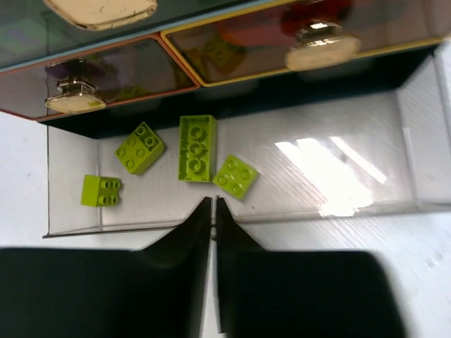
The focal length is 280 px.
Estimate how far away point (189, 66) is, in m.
0.179
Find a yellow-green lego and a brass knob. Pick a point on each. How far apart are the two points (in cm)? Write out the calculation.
Yellow-green lego: at (143, 147), depth ≈ 28.7 cm
Brass knob: at (321, 47), depth ≈ 15.0 cm
Gap in the image plane ≈ 14.4 cm
Depth gap = 28.7 − 15.0 = 13.7 cm
Straight-line distance = √(gap in the image plane² + depth gap²) = √(14.4² + 13.7²) = 19.9 cm
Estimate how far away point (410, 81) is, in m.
0.249
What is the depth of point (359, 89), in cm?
26.0
